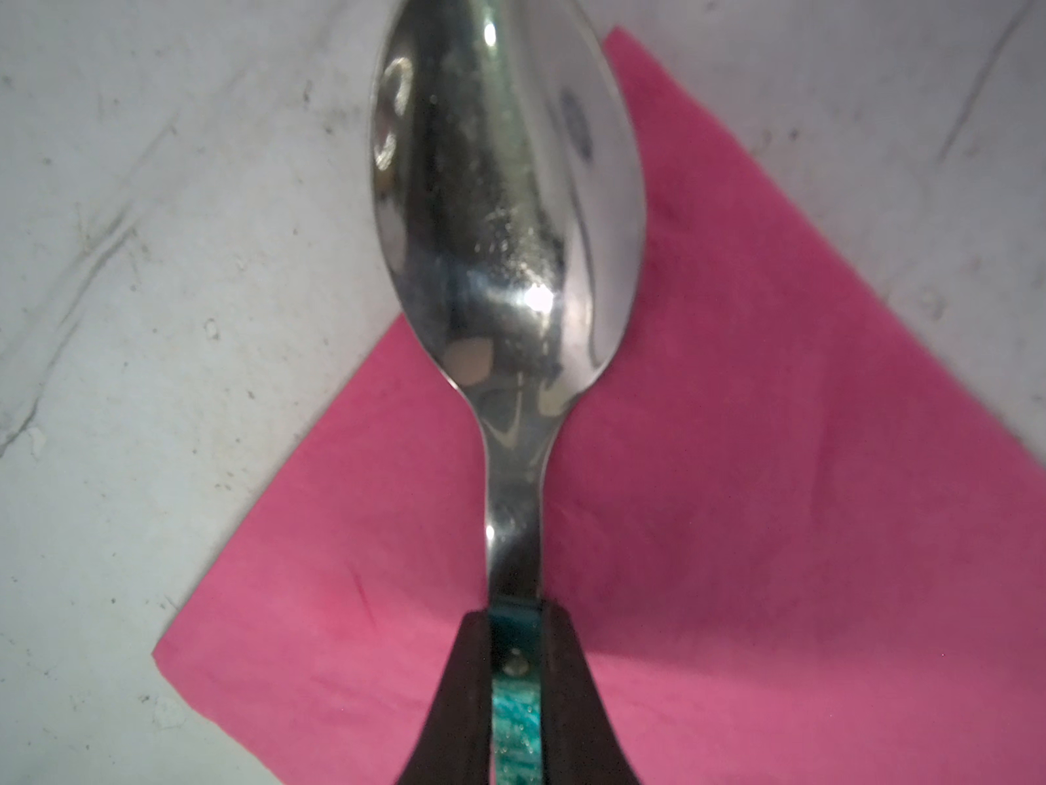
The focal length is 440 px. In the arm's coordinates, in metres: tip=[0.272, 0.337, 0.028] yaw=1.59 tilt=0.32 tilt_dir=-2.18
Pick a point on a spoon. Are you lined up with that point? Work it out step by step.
Spoon: pixel (504, 204)
Spot straight below the gripper: (506, 631)
Gap right in the image: about 0.002 m
Gap up in the image: about 0.080 m
Image right, in the arm's axes = (cos(yaw), sin(yaw)) = (cos(1.59), sin(1.59)) = (-0.019, 1.000)
Image up, in the arm's axes = (-sin(yaw), cos(yaw)) = (-1.000, -0.019)
Move = gap right * image right + gap up * image up = 0.002 * (-0.019, 1.000) + 0.080 * (-1.000, -0.019) = (-0.080, 0.000) m
Goal = tip + move = (0.272, 0.337) + (-0.080, 0.000) = (0.192, 0.337) m
Distance to move = sqrt((-0.080)^2 + 0.000^2) = 0.080 m
Lined up (within 0.02 m)? 0.080 >= 0.02, so no
